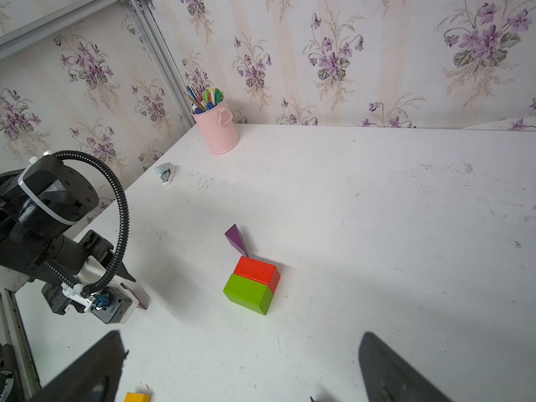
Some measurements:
Operator: Left or right of the gripper: the green brick?
Robot: right
Operator: How far is it, along the gripper's heading, from the fingertips to the green brick?
Robot: 18.3 cm
